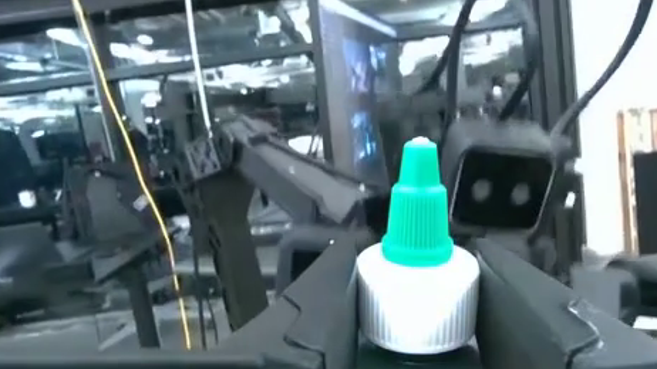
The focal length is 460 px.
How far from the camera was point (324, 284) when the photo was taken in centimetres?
8.1

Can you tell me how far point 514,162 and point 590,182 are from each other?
3.350 meters

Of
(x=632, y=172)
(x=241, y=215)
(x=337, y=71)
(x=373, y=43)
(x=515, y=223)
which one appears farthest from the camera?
(x=632, y=172)

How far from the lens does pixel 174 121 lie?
1049 millimetres

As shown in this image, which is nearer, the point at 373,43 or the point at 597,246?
the point at 373,43

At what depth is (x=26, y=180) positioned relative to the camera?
3.500 m

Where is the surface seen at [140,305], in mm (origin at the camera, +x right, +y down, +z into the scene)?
(-835, 544, 2146)

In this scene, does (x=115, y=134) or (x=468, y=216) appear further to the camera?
(x=115, y=134)

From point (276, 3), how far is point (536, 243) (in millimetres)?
3265

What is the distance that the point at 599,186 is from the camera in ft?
9.965

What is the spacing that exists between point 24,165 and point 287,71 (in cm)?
201.1

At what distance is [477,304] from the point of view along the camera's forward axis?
0.315 feet

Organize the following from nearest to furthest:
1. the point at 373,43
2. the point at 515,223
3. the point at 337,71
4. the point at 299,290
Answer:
the point at 299,290 → the point at 515,223 → the point at 337,71 → the point at 373,43

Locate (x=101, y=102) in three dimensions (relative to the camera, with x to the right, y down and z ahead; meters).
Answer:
(-1.560, -0.569, 3.335)

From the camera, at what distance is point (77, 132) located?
3411 mm

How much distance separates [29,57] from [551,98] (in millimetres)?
3631

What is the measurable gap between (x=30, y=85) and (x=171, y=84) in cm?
298.1

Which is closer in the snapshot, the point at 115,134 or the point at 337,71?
the point at 337,71

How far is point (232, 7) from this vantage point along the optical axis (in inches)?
125.61

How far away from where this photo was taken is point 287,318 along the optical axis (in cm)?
6.8

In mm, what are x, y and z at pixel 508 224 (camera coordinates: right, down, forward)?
(84, 19, 206)

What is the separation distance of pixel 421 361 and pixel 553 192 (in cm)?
14.2

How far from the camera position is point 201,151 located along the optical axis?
0.480m
